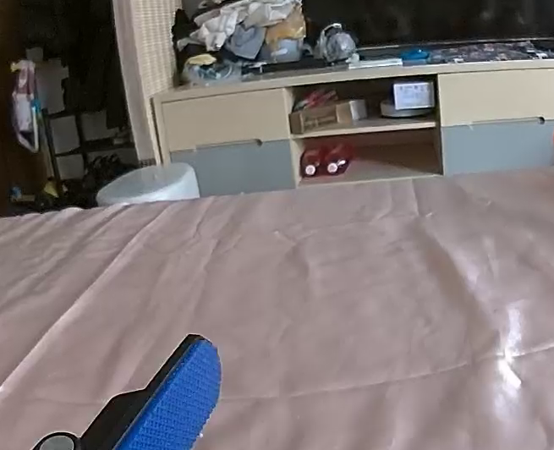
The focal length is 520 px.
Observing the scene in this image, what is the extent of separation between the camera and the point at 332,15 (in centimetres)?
190.2

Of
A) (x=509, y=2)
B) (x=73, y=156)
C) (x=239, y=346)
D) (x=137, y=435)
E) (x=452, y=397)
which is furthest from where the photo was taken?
(x=73, y=156)

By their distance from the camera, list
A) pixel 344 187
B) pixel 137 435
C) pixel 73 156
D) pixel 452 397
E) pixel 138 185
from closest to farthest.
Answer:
pixel 137 435
pixel 452 397
pixel 344 187
pixel 138 185
pixel 73 156

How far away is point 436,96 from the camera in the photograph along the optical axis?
161.0 cm

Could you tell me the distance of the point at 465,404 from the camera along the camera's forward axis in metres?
0.286

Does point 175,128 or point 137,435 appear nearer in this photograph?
point 137,435

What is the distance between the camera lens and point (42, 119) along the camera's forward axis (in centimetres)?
226.4

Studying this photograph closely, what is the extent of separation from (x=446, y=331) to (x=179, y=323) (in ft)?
0.740

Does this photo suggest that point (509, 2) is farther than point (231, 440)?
Yes

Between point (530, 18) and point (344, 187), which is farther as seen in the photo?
point (530, 18)

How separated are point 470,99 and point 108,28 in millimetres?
1517

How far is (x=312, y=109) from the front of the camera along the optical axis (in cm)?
177.0

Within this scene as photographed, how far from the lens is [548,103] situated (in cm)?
149.6

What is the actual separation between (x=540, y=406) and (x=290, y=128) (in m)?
1.556

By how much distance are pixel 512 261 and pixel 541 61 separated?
1.317 metres

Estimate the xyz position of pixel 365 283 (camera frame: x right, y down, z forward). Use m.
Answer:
(0.078, 0.052, 0.455)

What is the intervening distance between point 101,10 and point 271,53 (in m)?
0.822

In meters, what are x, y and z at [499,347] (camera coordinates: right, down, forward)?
(0.149, 0.087, 0.329)

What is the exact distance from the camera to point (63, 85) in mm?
2237

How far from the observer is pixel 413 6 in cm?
183.7

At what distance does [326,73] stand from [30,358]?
1488mm

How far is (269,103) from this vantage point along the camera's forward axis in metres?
1.728

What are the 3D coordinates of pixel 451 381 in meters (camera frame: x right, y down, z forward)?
(0.107, 0.102, 0.309)
